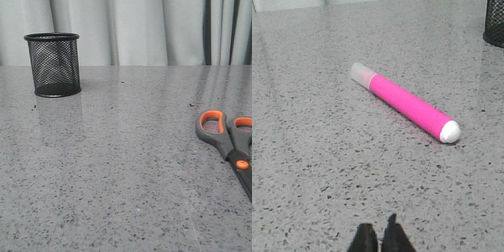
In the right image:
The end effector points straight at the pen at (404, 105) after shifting 2 cm to the right and 1 cm up.
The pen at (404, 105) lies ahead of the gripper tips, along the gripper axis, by 15 cm.
